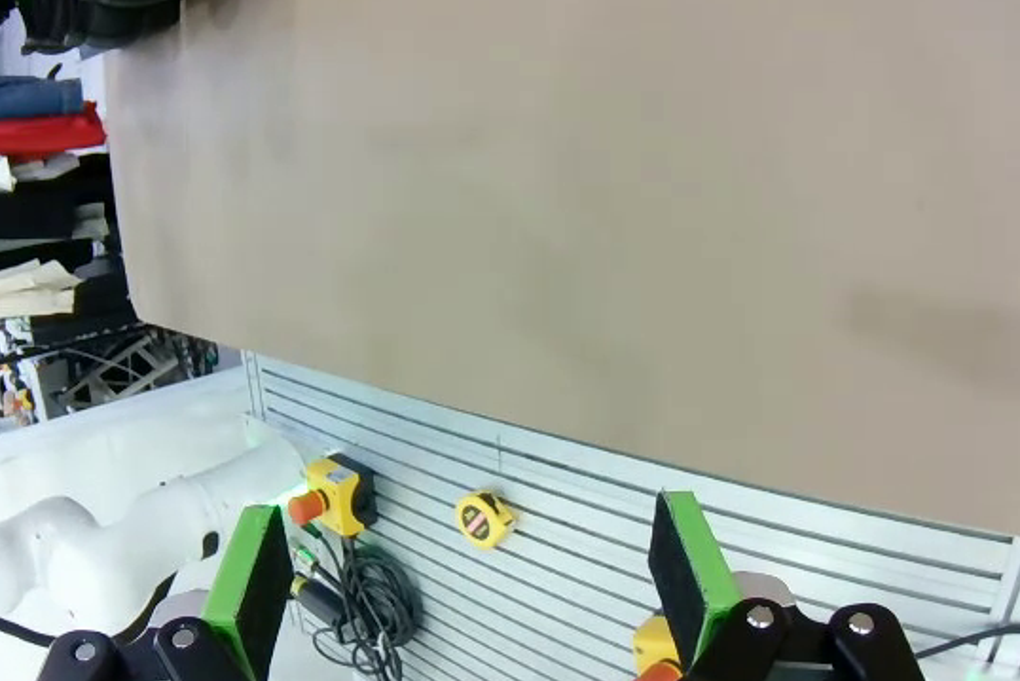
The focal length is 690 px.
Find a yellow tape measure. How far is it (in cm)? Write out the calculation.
Position in the image: (482, 516)
Endpoints: (463, 498), (503, 538)
Apparent span = √((503 - 463)² + (538 - 498)²) = 57 px
Physical span ≈ 5.9 cm
Distance = focal length × physical span / apparent span = 690 × 5.9 / 57 = 71.4 cm
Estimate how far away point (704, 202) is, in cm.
33.1
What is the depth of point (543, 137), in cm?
39.3
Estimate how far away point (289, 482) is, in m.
0.908
